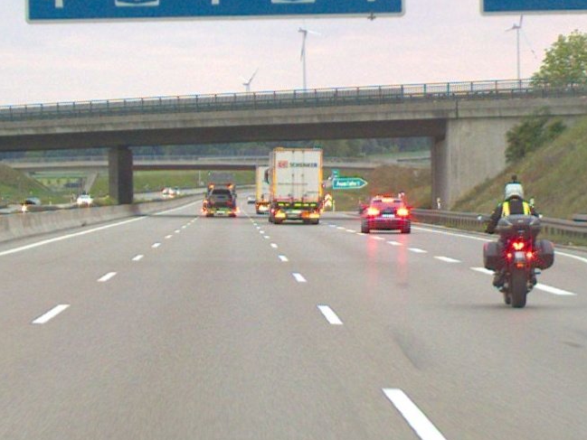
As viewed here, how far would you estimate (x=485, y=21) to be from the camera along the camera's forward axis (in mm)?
74727

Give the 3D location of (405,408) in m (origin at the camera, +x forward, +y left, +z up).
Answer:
(21.56, -0.78, -1.31)

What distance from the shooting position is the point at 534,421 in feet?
67.5

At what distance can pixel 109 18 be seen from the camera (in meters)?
74.4

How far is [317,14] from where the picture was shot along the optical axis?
74.4 m

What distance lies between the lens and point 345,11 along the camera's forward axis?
245 ft

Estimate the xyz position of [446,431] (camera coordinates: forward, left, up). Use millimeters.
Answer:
(19544, -964, -1326)

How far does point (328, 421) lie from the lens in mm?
20111

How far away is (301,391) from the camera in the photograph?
76.3 ft

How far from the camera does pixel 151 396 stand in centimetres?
2292

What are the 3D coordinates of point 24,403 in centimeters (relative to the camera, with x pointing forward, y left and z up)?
(2187, 190, -129)

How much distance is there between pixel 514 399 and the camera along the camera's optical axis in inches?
899

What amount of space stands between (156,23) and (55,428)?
5525cm
